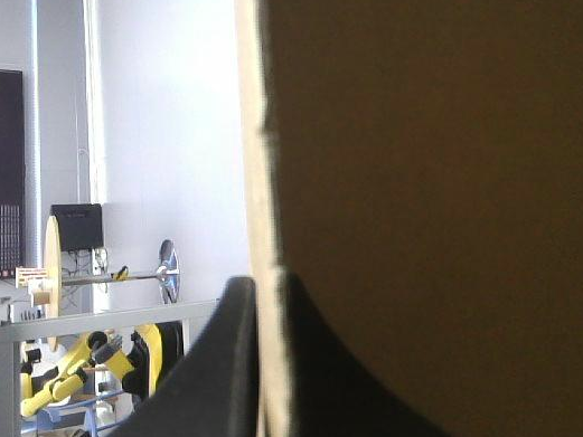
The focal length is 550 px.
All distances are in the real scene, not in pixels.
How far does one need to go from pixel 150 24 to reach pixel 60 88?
1.23 m

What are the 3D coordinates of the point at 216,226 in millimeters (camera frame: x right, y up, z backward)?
(-365, -38, -2689)

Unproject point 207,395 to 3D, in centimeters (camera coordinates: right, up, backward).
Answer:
(-1.1, -2.3, -7.6)

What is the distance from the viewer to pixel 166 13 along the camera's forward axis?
3107 millimetres

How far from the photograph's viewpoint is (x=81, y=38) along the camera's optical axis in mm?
4201

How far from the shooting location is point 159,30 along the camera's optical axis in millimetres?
3223

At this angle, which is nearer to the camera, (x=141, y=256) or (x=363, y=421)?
(x=363, y=421)

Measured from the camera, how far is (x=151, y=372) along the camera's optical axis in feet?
10.76

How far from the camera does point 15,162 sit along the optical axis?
3965 mm

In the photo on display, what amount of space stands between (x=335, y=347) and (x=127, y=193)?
3943mm

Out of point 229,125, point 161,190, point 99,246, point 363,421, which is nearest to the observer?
point 363,421

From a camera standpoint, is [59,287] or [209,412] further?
[59,287]

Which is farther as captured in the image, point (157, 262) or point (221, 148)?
point (157, 262)

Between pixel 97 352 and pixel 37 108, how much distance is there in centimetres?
190.7

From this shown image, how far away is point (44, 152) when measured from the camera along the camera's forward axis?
13.400 feet

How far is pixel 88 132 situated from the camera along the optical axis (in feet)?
13.92

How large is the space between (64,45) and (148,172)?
1.50 metres

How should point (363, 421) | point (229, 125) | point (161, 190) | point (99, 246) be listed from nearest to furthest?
point (363, 421)
point (229, 125)
point (161, 190)
point (99, 246)

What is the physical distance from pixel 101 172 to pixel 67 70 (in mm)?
835

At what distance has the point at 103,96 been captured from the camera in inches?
168.08

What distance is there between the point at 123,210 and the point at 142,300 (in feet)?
2.28

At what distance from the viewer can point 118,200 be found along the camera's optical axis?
4.03 metres

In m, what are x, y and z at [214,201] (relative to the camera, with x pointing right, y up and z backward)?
(-0.379, 0.082, -2.702)
